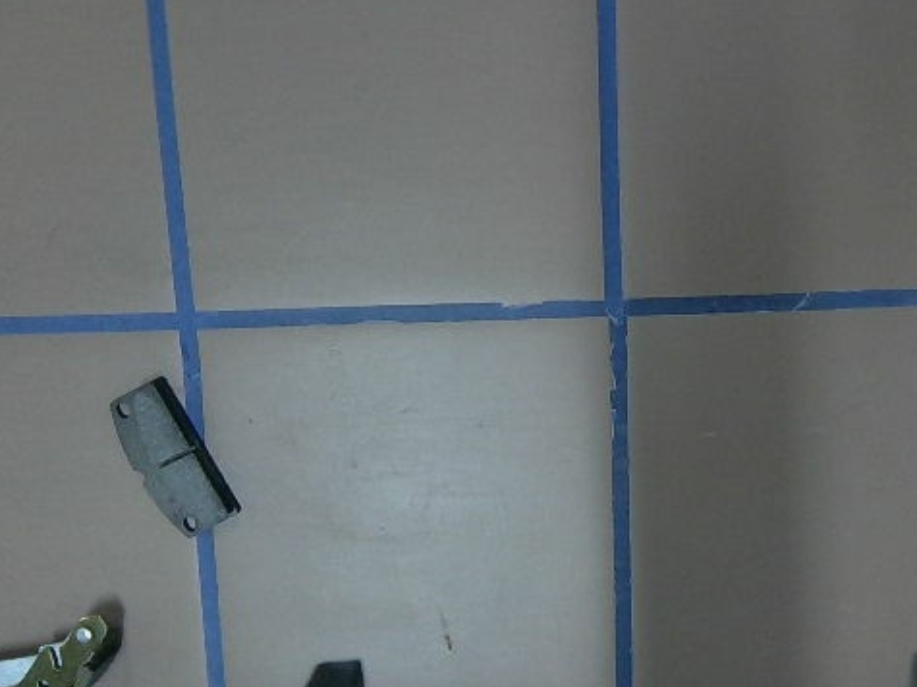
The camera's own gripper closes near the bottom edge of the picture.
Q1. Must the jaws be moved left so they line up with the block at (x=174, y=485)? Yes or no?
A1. yes

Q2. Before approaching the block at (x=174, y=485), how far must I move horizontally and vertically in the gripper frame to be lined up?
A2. left by 235 mm and down by 55 mm

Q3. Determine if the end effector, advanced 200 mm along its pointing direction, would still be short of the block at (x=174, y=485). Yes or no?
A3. yes

